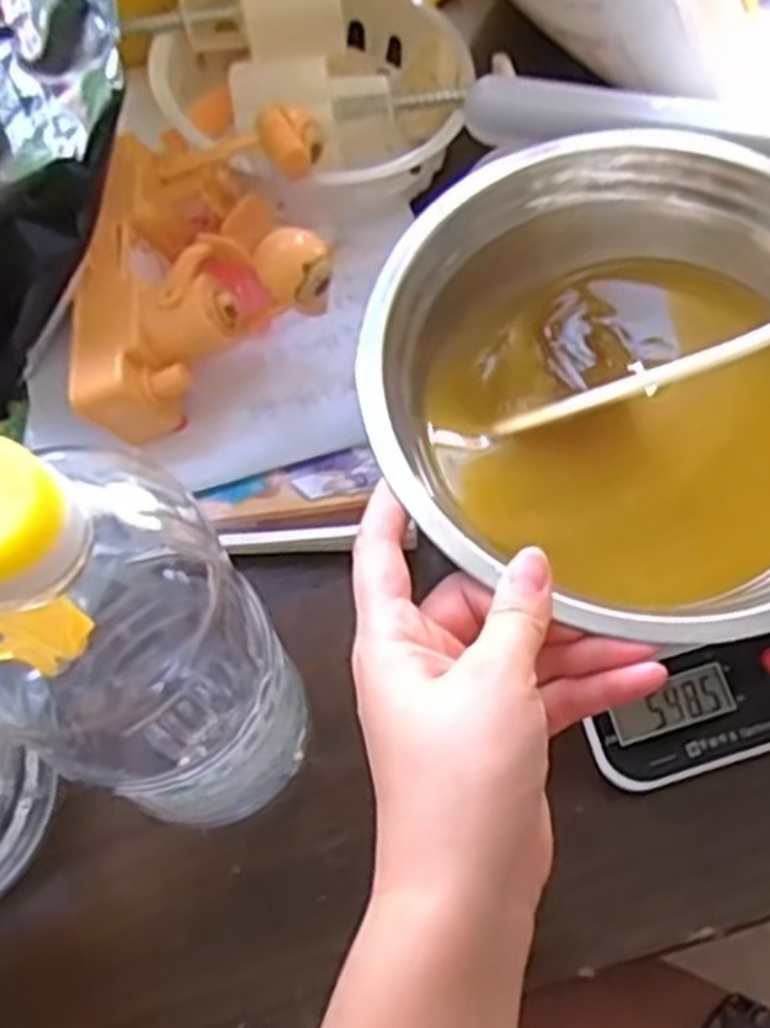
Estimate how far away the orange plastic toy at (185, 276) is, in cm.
46.3
